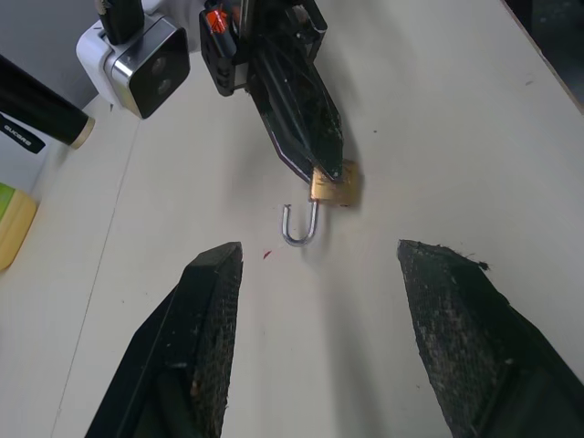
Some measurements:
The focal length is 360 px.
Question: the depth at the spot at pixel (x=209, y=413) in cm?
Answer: 6.6 centimetres

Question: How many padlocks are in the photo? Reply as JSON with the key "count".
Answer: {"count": 1}

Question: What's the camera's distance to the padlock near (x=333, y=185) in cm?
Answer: 17.9 centimetres

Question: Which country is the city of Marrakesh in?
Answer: Morocco

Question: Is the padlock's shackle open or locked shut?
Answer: Open

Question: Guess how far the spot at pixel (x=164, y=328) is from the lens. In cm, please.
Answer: 6.5 centimetres

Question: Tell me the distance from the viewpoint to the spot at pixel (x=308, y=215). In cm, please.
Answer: 20.0 centimetres

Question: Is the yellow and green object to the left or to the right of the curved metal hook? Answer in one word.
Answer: Left

